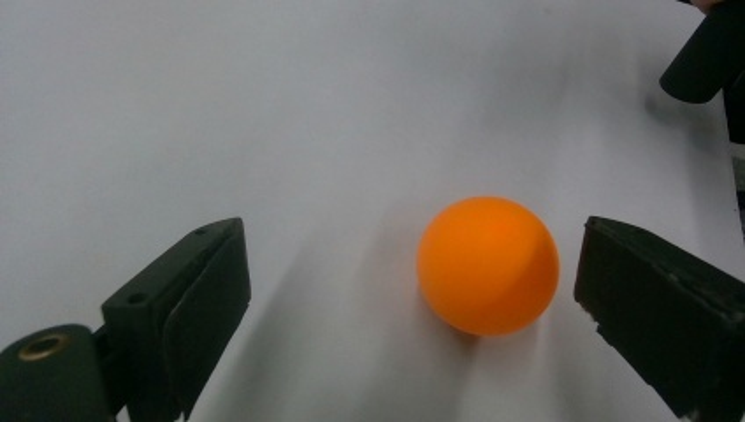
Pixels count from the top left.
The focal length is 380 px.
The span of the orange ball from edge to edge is 38 mm.
